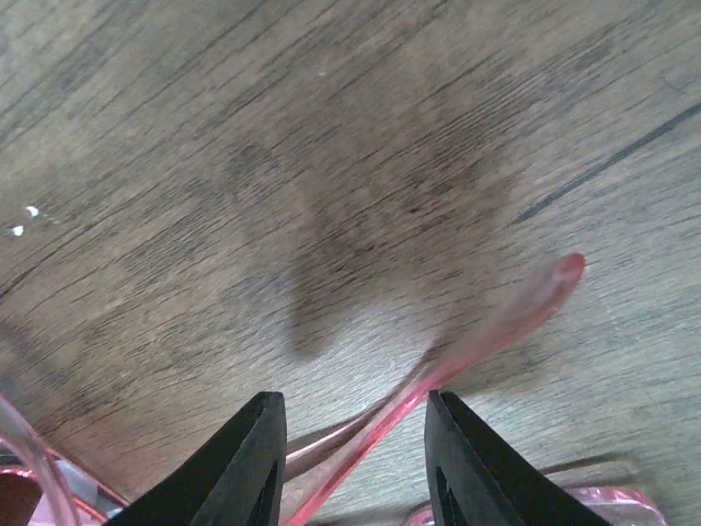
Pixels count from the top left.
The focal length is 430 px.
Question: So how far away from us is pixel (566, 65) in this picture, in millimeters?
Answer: I'd estimate 73 mm.

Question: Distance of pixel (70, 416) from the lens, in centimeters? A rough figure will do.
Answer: That's 13 cm.

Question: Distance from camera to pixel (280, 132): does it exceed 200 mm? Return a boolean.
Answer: false

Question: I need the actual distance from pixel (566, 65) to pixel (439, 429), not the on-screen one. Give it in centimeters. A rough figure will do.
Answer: Somewhere around 7 cm.

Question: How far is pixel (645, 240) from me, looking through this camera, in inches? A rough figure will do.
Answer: Looks like 3 in.

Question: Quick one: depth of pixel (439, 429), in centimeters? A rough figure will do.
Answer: Maybe 9 cm.

